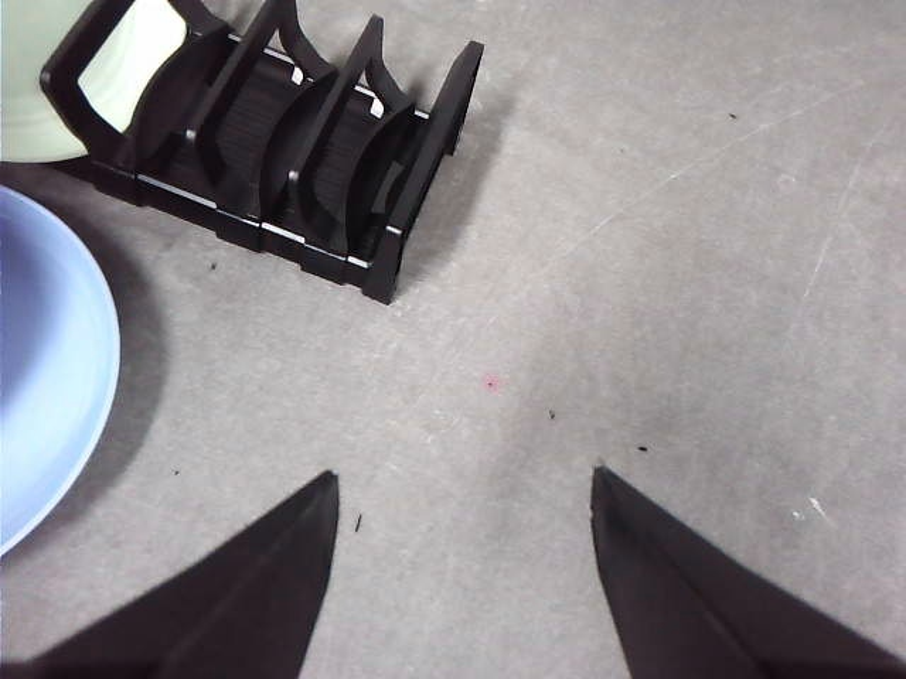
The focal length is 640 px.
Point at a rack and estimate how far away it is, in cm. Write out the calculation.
Location: (306, 163)
Opposite edges: (70, 30), (434, 174)
Size in the image = √((434 - 70)² + (174 - 30)²) = 391 px
True size ≈ 16.9 cm
Depth = focal length · true size / size in the image = 640 · 16.9 / 391 = 27.7 cm
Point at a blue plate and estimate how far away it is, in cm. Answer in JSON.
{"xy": [58, 311], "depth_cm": 30.1}
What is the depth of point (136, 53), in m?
0.35
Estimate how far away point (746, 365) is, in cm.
37.7
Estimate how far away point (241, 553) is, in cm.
8.9
